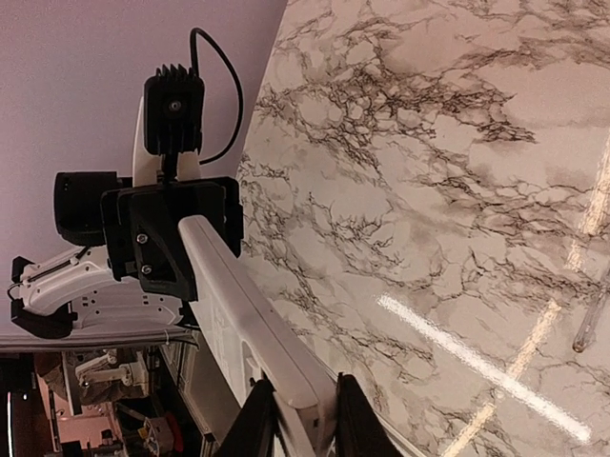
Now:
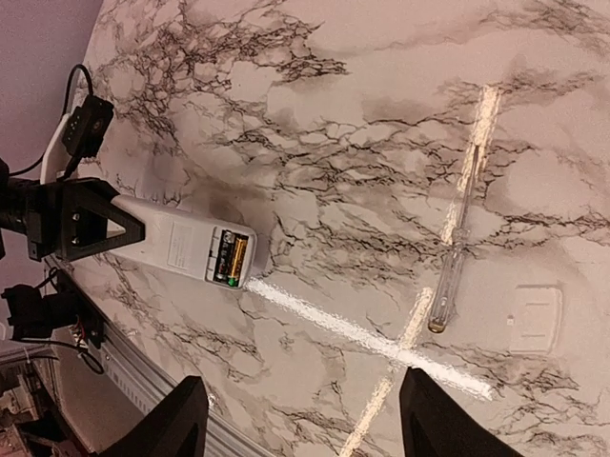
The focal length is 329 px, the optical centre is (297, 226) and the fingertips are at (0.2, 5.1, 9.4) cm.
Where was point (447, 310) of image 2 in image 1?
[588, 336]
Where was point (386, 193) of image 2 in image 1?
[558, 243]
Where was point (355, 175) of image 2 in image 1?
[537, 226]
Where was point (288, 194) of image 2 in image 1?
[483, 234]
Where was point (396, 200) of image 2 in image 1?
[565, 249]
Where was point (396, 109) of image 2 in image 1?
[571, 177]
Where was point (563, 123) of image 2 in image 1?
out of view
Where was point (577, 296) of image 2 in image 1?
out of view
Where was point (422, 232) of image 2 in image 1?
[580, 276]
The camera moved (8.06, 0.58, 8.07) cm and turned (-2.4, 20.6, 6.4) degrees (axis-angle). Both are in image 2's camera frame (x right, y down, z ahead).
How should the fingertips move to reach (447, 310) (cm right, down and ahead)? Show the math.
Same point in image 1: (588, 336)
Lens distortion: too large to triangulate
Depth ≈ 21.4 cm
Right of the camera ≈ 10.8 cm
Down from the camera ≈ 6.1 cm
From the fingertips = (right, down, depth) − fingertips = (10.8, 6.1, 21.4) − (0.2, 5.1, 9.4) = (10.6, 1.0, 12.0) cm
Would the fingertips close on that exact spot? no
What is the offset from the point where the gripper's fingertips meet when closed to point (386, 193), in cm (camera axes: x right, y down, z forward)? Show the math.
Same point in image 1: (558, 243)
Lens distortion: too large to triangulate
Depth ≈ 23.3 cm
Right of the camera ≈ 6.5 cm
Down from the camera ≈ -2.4 cm
From the fingertips = (right, down, depth) − fingertips = (6.5, -2.4, 23.3) − (0.2, 5.1, 9.4) = (6.3, -7.5, 13.9) cm
Would the fingertips close on that exact spot? no
